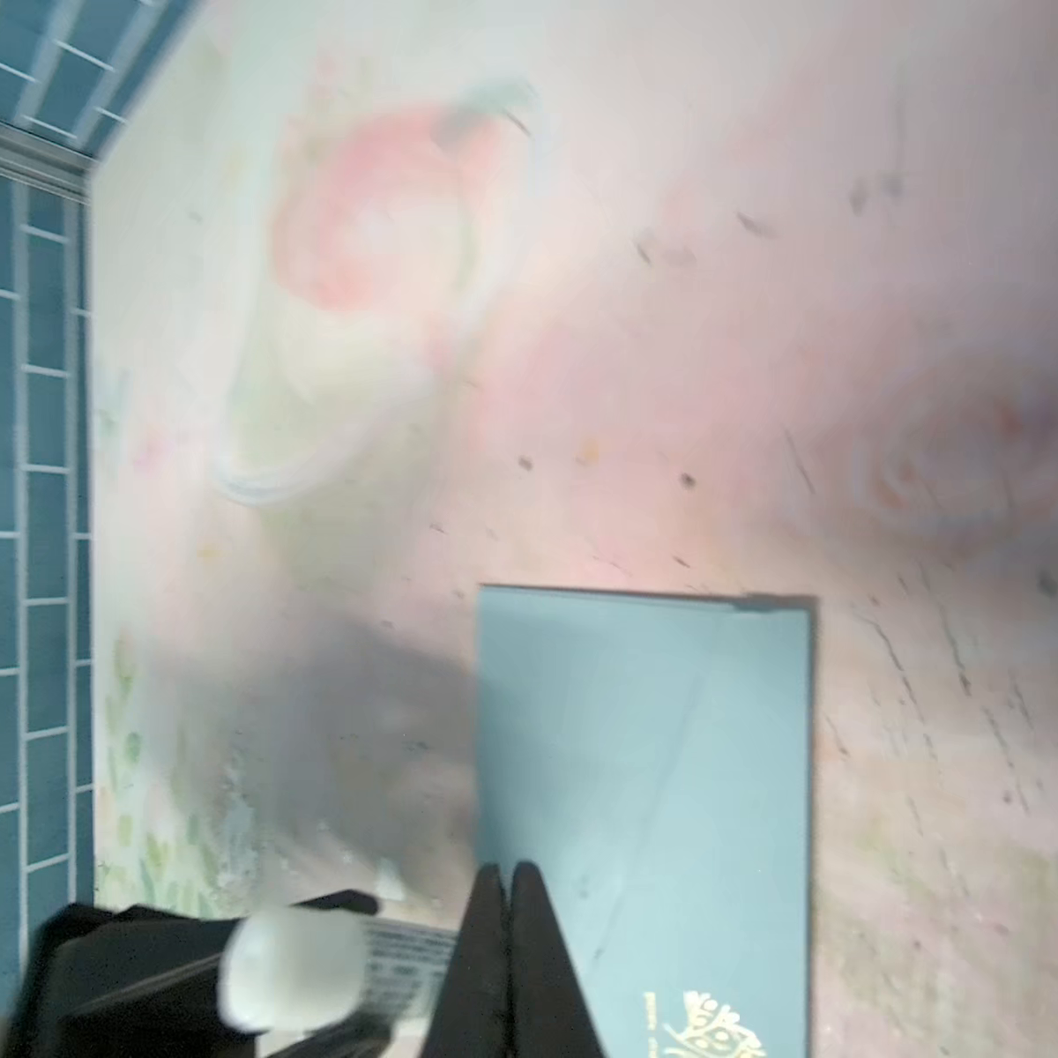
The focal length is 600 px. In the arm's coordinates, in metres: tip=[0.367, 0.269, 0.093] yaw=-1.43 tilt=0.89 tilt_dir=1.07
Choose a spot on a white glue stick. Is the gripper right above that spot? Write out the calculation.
White glue stick: pixel (312, 967)
Where the gripper would land: (719, 767)
Offset right in the picture ~ -0.061 m
Offset up in the picture ~ -0.038 m
Picture right, in the arm's axes = (cos(yaw), sin(yaw)) = (cos(-1.43), sin(-1.43)) = (0.140, -0.990)
Picture up, in the arm's axes = (-sin(yaw), cos(yaw)) = (0.990, 0.140)
Move = offset right * picture right + offset up * picture up = -0.061 * (0.140, -0.990) + (-0.038) * (0.990, 0.140) = (-0.046, 0.055) m
Target = tip + move = (0.367, 0.269) + (-0.046, 0.055) = (0.321, 0.324) m
Distance to move = sqrt((-0.046)**2 + 0.055**2) = 0.072 m
Lined up (within 0.02 m)? 0.072 >= 0.02, so no
